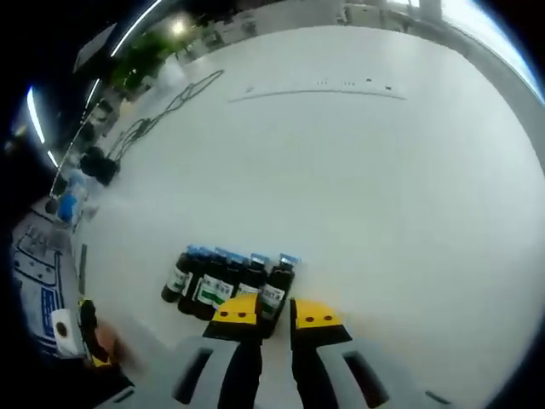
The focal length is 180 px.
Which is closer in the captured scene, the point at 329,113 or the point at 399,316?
the point at 399,316

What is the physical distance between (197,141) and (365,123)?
0.788 feet

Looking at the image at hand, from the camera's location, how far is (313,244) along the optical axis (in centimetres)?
14.2

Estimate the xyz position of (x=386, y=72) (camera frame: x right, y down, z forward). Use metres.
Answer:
(0.185, -0.244, 0.209)

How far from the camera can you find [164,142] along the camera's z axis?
0.955ft

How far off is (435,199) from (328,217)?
0.108 meters

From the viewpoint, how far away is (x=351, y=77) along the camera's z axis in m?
0.219

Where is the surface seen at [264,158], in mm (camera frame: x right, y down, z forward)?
(-19, -56, 192)

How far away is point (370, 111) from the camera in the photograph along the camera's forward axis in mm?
181

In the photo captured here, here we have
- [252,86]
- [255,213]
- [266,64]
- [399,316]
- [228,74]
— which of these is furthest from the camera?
[228,74]

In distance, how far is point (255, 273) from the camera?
130mm

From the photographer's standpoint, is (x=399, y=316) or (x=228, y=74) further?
(x=228, y=74)

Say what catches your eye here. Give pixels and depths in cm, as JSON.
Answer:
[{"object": "white bench", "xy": [366, 170], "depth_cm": 15.3}]

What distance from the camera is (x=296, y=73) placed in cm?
25.7

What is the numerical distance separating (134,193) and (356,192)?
1.215 feet

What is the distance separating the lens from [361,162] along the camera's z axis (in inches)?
6.21

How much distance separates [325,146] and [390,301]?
0.518 ft

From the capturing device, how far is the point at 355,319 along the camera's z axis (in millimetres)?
109
